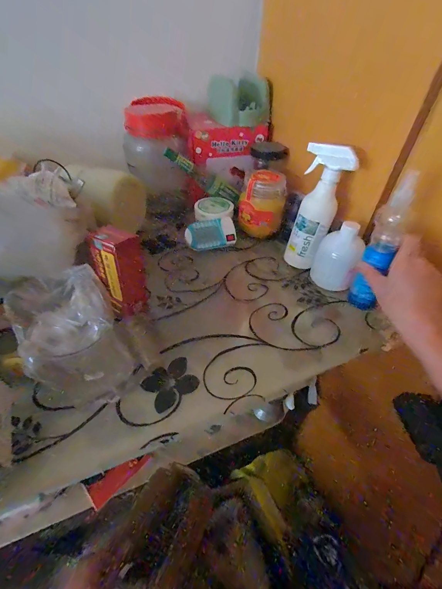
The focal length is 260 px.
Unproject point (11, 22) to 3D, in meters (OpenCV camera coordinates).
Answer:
(-0.271, -0.351, 0.339)

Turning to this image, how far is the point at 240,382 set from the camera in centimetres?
38.0

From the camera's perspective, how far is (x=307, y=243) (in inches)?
20.33

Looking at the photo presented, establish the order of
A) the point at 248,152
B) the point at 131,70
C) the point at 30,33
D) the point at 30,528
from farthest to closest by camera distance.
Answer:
1. the point at 248,152
2. the point at 131,70
3. the point at 30,33
4. the point at 30,528

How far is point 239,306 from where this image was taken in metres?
0.483

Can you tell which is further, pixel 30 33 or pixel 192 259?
pixel 192 259

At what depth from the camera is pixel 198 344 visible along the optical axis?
42.8 cm

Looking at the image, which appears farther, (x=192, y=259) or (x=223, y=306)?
(x=192, y=259)

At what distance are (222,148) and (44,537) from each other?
0.768m

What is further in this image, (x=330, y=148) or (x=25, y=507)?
(x=330, y=148)

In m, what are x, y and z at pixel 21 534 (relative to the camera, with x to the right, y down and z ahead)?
(-0.220, 0.264, 0.289)

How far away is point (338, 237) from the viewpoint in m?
0.477

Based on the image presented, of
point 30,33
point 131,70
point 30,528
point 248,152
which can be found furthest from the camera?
point 248,152

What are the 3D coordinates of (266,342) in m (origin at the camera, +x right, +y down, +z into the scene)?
(0.075, 0.079, 0.431)

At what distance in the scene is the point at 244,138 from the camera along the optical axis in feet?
2.142

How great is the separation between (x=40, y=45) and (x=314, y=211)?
508 millimetres

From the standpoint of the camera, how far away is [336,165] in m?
0.442

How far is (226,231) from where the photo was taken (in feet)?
1.981

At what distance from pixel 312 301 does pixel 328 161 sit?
24.6cm

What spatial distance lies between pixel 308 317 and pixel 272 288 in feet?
0.306

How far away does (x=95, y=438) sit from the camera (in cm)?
33.9

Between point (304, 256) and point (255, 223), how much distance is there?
0.150 m

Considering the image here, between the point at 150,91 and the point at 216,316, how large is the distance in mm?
566
